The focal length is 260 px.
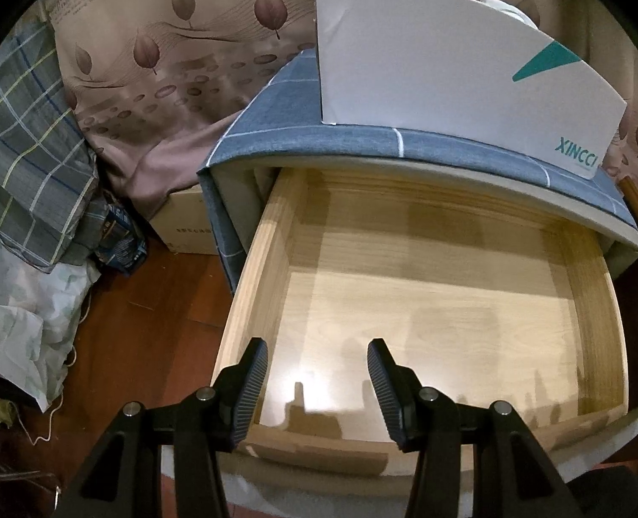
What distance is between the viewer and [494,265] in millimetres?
254

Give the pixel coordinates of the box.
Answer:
(439,62)

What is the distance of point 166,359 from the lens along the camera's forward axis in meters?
0.530

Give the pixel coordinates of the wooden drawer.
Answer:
(253, 278)

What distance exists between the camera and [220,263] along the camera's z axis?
664 millimetres

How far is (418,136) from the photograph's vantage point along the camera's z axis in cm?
14.7

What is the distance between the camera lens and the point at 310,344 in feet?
0.712

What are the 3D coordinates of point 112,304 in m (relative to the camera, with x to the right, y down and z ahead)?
(-0.629, 0.131, 0.603)

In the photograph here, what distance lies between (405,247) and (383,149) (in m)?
0.147

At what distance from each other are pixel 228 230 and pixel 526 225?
0.381 meters

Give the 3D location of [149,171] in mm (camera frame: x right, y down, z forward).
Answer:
(-376, -202, 470)

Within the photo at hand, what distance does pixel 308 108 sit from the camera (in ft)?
0.593

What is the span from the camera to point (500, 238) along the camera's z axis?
27.3 centimetres

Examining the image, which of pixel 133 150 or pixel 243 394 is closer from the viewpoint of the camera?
pixel 243 394

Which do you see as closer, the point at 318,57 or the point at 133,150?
the point at 318,57

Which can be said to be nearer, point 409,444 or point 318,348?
point 409,444

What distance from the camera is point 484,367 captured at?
196 millimetres

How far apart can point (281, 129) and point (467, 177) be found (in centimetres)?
12.6

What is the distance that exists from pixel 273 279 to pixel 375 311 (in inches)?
3.84
